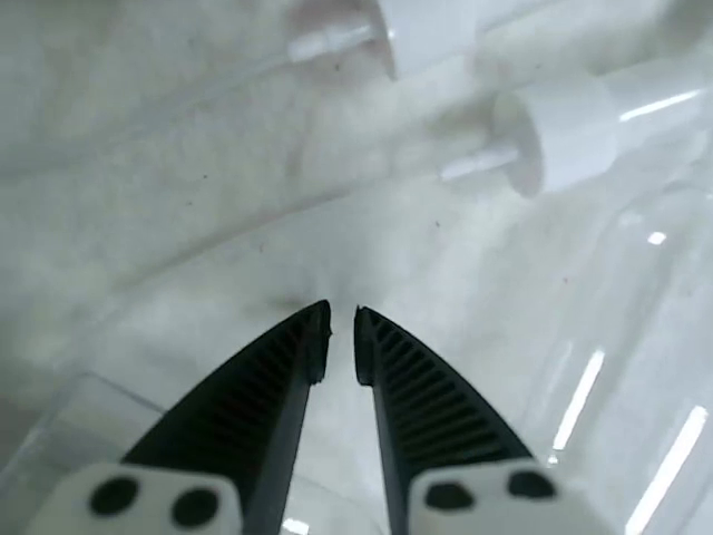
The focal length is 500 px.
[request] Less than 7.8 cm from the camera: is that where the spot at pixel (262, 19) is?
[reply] no
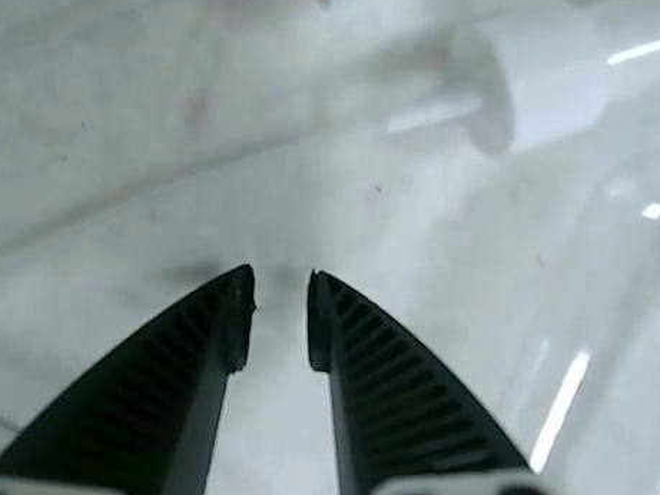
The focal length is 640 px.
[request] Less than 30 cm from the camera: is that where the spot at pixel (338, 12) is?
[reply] yes
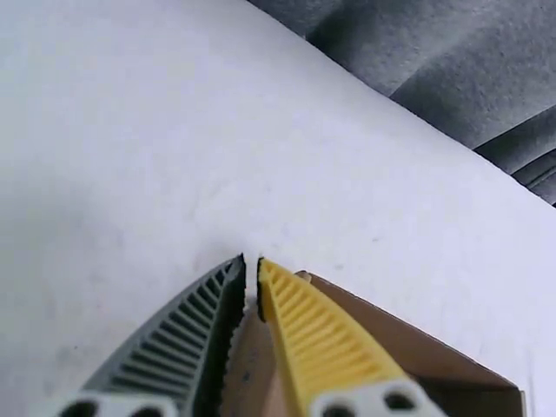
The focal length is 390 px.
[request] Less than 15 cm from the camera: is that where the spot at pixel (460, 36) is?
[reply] no
